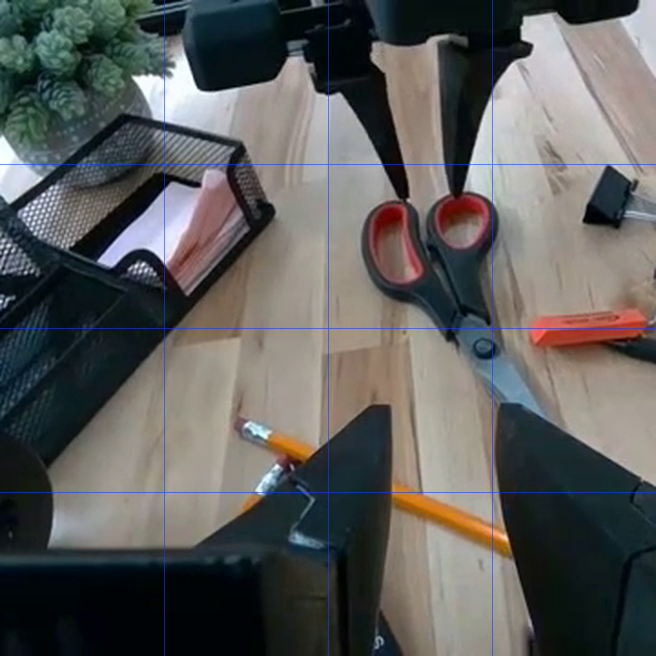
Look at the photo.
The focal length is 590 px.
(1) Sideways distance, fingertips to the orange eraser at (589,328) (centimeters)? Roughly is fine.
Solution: 7 to the right
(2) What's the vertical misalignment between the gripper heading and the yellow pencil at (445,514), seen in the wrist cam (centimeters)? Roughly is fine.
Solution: 9 down
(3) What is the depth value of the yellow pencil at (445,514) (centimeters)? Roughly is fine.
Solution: 23
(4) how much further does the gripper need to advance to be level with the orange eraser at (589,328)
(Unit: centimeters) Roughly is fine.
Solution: 15
